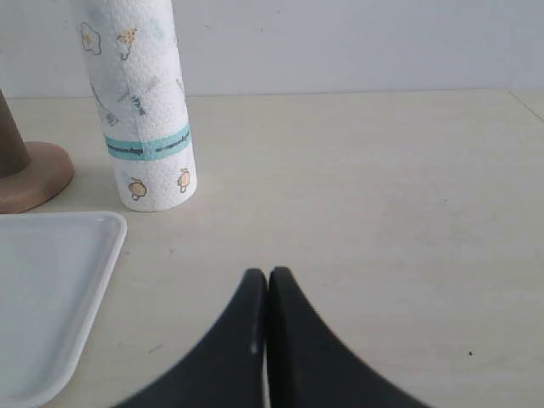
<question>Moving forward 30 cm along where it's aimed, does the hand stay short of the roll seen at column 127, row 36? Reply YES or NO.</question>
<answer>NO.</answer>
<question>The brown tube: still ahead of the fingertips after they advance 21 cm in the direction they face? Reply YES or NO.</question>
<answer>YES.</answer>
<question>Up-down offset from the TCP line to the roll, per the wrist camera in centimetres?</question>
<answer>Up by 6.7 cm.</answer>
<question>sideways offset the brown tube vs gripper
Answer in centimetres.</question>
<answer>Left by 27.3 cm.</answer>
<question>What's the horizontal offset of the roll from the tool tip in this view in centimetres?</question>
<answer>Left by 10.9 cm.</answer>
